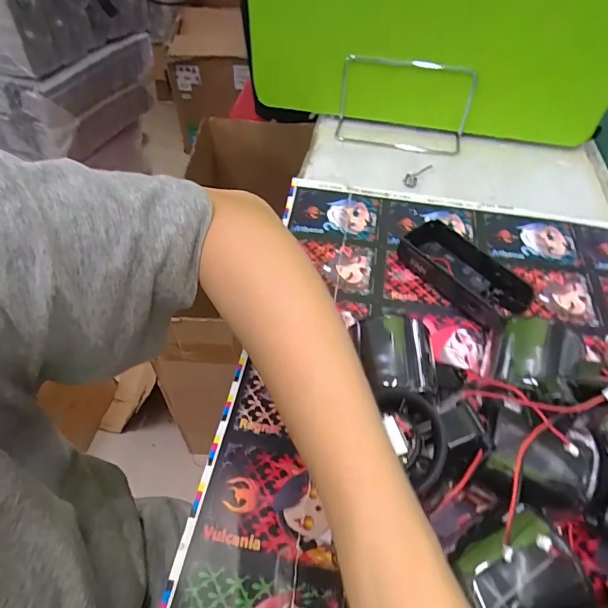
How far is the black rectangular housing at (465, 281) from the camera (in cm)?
34.9
